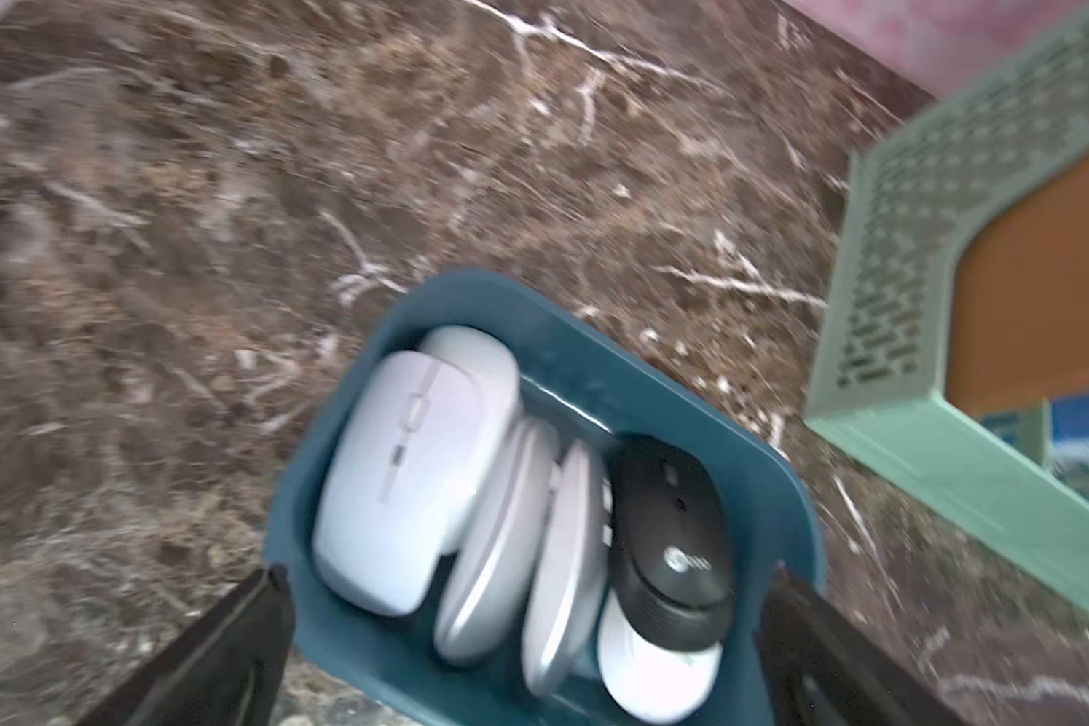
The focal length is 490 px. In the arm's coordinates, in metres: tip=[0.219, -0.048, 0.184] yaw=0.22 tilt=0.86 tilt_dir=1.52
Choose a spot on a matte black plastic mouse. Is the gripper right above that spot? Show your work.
Matte black plastic mouse: at (671, 553)
Going straight down, the gripper lands at: (434, 547)
Offset right in the picture ~ 0.108 m
Offset up in the picture ~ -0.004 m
Picture right, in the arm's axes = (cos(yaw), sin(yaw)) = (cos(0.22), sin(0.22)) = (0.976, 0.218)
Picture up, in the arm's axes = (-sin(yaw), cos(yaw)) = (-0.218, 0.976)
Move = offset right * picture right + offset up * picture up = 0.108 * (0.976, 0.218) + (-0.004) * (-0.218, 0.976) = (0.106, 0.020) m
Goal = tip + move = (0.219, -0.048) + (0.106, 0.020) = (0.325, -0.028) m
Distance to move = sqrt(0.106**2 + 0.020**2) = 0.108 m
Lined up (within 0.02 m)? 0.108 >= 0.02, so no
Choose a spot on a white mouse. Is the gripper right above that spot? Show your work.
White mouse: at (394, 502)
Going straight down, the gripper lands at: (434, 547)
Offset right in the picture ~ -0.019 m
Offset up in the picture ~ 0.017 m
Picture right, in the arm's axes = (cos(yaw), sin(yaw)) = (cos(0.22), sin(0.22)) = (0.976, 0.218)
Picture up, in the arm's axes = (-sin(yaw), cos(yaw)) = (-0.218, 0.976)
Move = offset right * picture right + offset up * picture up = -0.019 * (0.976, 0.218) + 0.017 * (-0.218, 0.976) = (-0.022, 0.012) m
Goal = tip + move = (0.219, -0.048) + (-0.022, 0.012) = (0.197, -0.036) m
Distance to move = sqrt((-0.022)**2 + 0.012**2) = 0.025 m
Lined up (within 0.02 m)? 0.025 >= 0.02, so no
